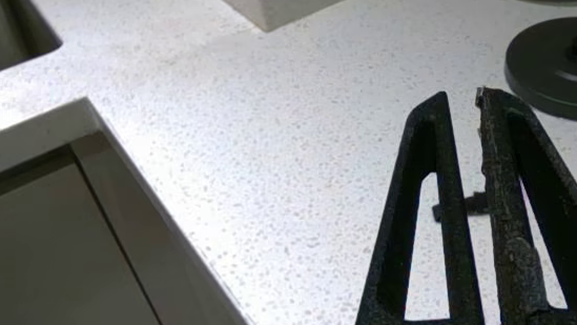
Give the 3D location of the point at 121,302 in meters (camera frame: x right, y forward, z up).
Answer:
(-0.187, 0.835, -0.160)

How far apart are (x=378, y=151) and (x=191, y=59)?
9.33 inches

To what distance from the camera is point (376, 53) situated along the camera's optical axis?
63.3cm

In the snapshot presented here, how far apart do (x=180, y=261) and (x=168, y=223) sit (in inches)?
12.15

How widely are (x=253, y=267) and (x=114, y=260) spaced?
1.217ft

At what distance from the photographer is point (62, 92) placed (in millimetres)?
667

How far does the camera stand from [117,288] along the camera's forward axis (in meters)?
0.82

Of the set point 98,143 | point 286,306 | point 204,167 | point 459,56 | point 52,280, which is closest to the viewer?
point 286,306

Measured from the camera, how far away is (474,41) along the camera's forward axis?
0.62 m

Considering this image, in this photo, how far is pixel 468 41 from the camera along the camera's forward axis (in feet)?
2.05

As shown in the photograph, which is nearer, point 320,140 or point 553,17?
point 320,140

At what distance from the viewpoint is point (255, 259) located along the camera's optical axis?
47.3cm

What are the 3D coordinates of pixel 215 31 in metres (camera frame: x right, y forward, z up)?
(-0.072, 0.709, 0.134)

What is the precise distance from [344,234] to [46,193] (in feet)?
1.18

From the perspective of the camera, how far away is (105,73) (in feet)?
2.23

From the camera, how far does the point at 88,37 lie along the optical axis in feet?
2.43

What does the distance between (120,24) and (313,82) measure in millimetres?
250

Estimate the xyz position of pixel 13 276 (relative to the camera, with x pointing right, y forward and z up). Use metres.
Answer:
(-0.268, 0.742, -0.112)

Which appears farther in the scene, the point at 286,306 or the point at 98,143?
the point at 98,143

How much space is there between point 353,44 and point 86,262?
0.37 metres

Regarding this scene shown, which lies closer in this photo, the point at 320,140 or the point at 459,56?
the point at 320,140

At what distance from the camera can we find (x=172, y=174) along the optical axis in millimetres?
555

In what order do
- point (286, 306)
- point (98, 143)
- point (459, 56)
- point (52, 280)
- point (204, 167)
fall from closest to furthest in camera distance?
point (286, 306), point (204, 167), point (459, 56), point (98, 143), point (52, 280)
